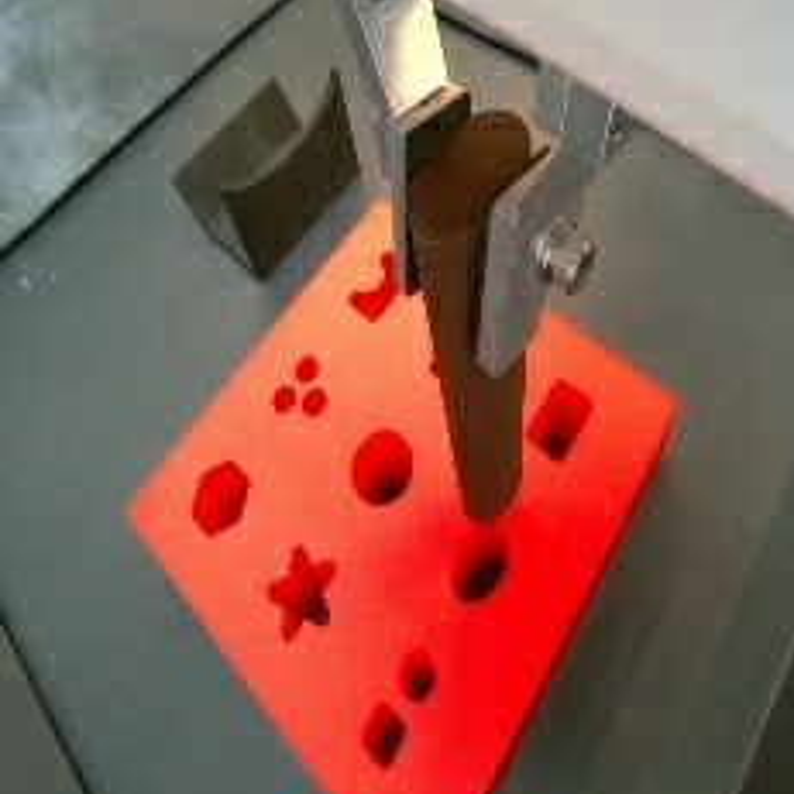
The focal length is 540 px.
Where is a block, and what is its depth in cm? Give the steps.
Position in the image: (259, 534)
Opposite edges: (208, 411), (557, 644)
Apparent size = sqrt((557 - 208)^2 + (644 - 411)^2) = 420 px
Actual size ≈ 22.6 cm
Distance from the camera = focal length * actual size / apparent size = 540 * 22.6 / 420 = 29.1 cm
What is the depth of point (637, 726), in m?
0.279
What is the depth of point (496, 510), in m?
0.234
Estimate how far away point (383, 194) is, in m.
0.461
